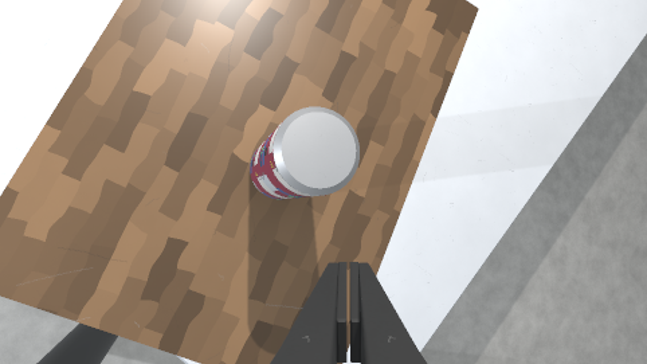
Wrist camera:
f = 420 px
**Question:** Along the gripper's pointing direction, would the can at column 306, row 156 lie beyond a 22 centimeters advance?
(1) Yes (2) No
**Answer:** (2) No

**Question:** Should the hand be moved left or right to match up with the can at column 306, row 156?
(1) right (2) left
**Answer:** (2) left

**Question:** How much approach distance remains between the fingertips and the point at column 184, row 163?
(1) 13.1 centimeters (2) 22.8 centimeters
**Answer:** (2) 22.8 centimeters

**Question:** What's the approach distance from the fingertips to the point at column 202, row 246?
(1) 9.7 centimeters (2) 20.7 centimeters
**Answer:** (2) 20.7 centimeters

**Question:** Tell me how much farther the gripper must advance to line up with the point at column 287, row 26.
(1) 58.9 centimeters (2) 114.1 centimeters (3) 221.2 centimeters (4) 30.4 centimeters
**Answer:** (4) 30.4 centimeters

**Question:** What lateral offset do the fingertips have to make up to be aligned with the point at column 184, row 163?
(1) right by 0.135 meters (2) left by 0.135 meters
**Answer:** (2) left by 0.135 meters

